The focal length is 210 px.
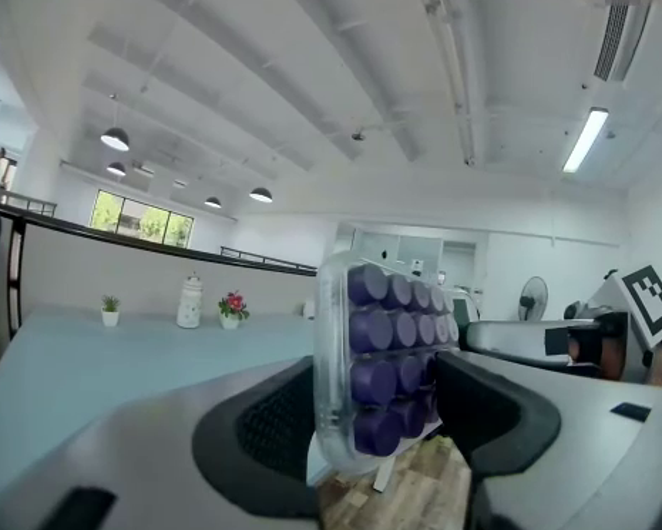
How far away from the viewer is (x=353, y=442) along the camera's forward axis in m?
0.090

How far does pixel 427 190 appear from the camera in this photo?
366.8cm

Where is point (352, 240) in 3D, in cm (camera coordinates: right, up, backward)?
(56.9, 68.0, -582.8)

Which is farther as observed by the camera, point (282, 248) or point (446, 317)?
point (282, 248)

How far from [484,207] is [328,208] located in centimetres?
334.5

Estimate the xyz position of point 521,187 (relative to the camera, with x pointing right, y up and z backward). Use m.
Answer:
(3.167, 1.305, -2.612)

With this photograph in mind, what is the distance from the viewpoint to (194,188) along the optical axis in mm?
5652

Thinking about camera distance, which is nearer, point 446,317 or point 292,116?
point 446,317

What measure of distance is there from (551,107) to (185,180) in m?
7.842

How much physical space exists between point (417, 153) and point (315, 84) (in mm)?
2331

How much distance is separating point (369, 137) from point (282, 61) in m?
2.060

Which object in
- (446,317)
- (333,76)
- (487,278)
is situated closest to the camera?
(446,317)

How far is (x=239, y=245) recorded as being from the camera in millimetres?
6617

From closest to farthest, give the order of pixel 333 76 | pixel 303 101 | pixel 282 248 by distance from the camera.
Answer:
pixel 333 76
pixel 303 101
pixel 282 248

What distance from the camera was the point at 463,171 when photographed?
10.749 ft

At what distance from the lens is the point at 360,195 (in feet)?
14.818

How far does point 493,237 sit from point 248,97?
16.186 feet

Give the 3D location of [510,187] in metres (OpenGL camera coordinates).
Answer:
(3.006, 1.320, -2.734)

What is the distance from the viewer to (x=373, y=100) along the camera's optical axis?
2.545 m

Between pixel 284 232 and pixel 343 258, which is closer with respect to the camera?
pixel 343 258

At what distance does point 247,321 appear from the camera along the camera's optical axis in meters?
0.967

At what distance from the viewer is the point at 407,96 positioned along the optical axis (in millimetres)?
2441

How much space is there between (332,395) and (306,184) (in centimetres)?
578.7
